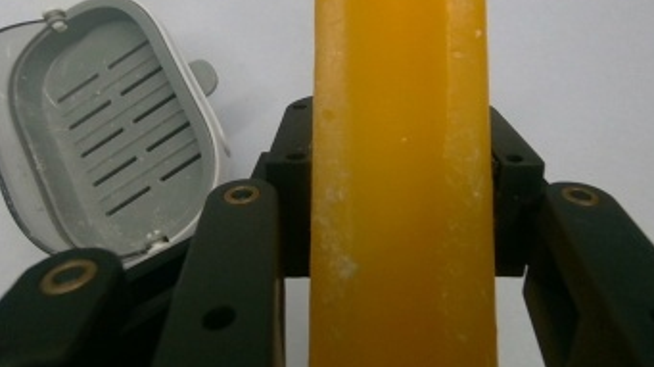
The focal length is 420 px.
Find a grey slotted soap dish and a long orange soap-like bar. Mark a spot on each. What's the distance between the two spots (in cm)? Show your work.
Grey slotted soap dish: pixel (98, 131), depth ≈ 20.3 cm
Long orange soap-like bar: pixel (399, 25), depth ≈ 7.6 cm
Difference across the image ≈ 13.6 cm
Depth difference = 20.3 - 7.6 = 12.7 cm
Distance = √(difference across the image² + depth difference²) = √(13.6² + 12.7²) = 18.6 cm
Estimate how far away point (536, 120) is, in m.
0.255
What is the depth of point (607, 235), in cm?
6.5
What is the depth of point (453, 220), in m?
0.072
